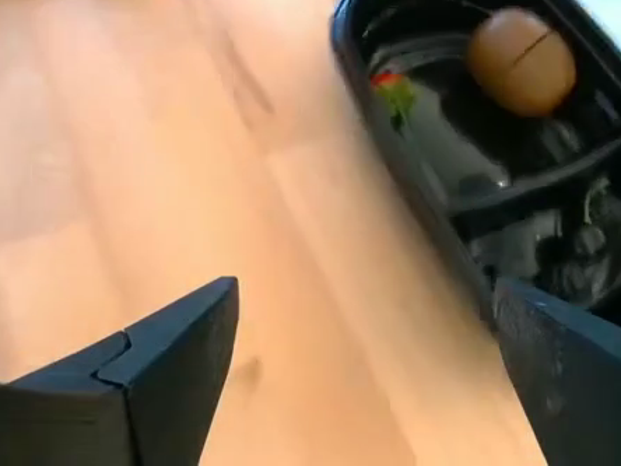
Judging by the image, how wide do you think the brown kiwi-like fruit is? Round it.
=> 6 cm
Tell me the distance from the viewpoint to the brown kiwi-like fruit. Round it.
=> 25 cm
